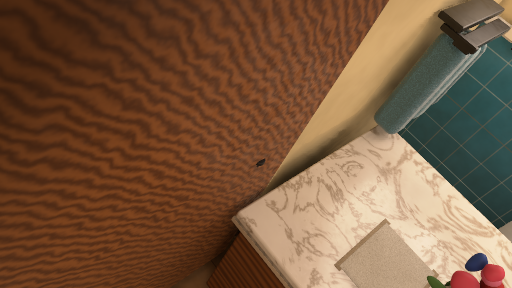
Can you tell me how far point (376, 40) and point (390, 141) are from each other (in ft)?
3.44

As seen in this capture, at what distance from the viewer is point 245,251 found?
2238 millimetres

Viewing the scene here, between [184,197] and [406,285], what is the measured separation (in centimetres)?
125.8

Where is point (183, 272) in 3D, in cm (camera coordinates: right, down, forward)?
(-43.3, 76.8, 255.0)

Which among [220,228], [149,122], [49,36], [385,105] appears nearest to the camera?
[49,36]

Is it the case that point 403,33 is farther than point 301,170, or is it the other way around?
point 301,170

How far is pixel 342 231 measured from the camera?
7.241 feet

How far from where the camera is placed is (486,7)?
2.43 meters

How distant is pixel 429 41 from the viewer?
2621mm

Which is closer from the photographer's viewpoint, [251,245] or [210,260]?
[251,245]

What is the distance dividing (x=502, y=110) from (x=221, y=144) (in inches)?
113.26

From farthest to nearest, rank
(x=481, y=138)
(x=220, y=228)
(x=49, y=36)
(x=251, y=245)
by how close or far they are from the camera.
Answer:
(x=481, y=138) → (x=220, y=228) → (x=251, y=245) → (x=49, y=36)

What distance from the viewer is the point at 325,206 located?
227.2 cm

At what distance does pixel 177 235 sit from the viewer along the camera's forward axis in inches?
74.23

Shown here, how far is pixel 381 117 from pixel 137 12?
2226 mm

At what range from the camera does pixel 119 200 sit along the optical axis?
48.43 inches

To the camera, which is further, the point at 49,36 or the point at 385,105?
the point at 385,105

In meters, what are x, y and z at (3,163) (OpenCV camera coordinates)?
(-0.466, 0.036, 0.787)

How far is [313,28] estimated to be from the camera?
1231 mm

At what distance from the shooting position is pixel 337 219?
2245 mm

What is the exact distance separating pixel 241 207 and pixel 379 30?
112.5cm

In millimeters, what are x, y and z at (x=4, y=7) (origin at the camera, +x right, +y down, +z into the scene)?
(-332, -180, 563)

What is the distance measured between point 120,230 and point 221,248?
56.81 inches
